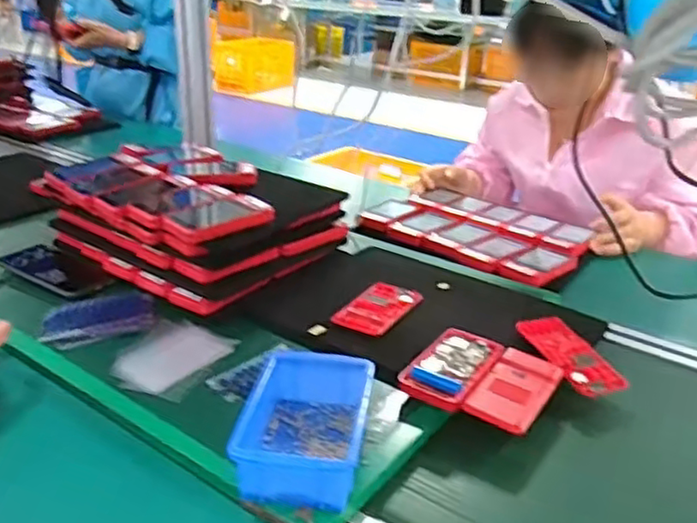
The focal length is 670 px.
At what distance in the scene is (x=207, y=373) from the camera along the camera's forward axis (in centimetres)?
68.0

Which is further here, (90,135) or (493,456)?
(90,135)

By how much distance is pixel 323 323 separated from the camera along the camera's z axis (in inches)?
30.21

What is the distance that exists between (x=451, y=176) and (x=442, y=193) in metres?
0.036

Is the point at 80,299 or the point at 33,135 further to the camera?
the point at 33,135

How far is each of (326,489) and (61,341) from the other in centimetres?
38.0

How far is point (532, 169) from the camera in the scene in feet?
4.001

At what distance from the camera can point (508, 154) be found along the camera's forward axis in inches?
50.74

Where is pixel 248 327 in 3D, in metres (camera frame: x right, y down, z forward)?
(-0.115, 0.076, 0.764)

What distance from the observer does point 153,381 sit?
667 millimetres

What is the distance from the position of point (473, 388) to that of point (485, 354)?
0.069m

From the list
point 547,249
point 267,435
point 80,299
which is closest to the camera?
point 267,435

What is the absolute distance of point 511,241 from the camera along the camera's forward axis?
1.026 m

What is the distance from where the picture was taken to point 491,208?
3.951 ft

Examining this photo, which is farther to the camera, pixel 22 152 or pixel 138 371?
pixel 22 152

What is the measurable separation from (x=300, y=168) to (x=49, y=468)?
2.336m

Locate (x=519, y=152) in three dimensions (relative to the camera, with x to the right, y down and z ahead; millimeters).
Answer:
(324, -206, 1256)

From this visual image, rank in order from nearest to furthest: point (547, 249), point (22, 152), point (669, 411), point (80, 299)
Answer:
point (669, 411), point (80, 299), point (547, 249), point (22, 152)

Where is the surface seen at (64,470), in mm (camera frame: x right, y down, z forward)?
(-259, 190, 606)

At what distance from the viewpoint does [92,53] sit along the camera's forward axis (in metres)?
1.814

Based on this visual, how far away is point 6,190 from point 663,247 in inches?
55.39

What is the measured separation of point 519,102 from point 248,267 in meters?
0.695

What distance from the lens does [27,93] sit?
186.9 centimetres
